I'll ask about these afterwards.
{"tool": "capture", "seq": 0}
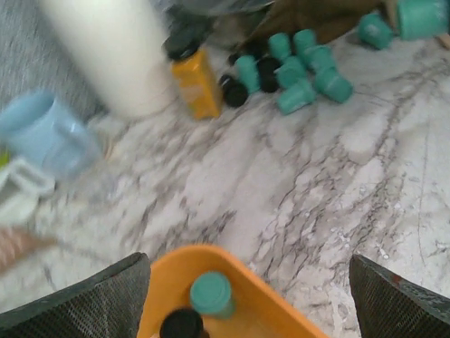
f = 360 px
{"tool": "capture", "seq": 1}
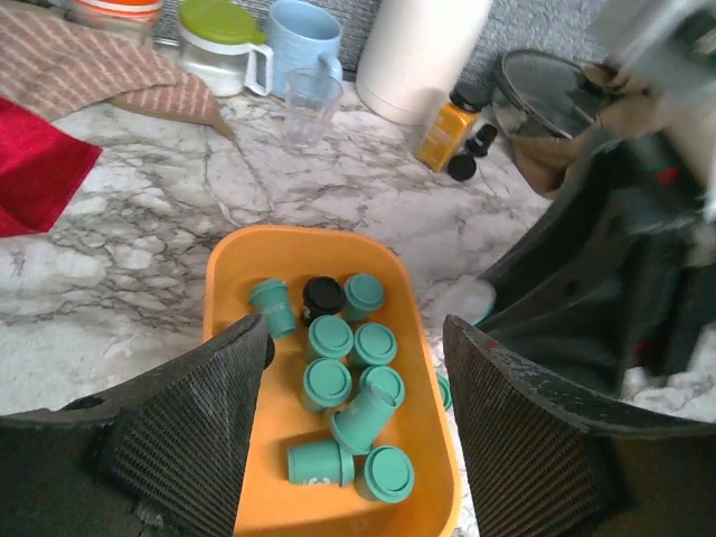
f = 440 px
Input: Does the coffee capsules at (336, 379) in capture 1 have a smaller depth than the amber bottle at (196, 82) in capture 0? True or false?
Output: true
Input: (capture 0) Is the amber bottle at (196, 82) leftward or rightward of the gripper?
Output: left
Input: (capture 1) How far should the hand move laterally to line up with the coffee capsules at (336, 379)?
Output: left by 0.9 centimetres
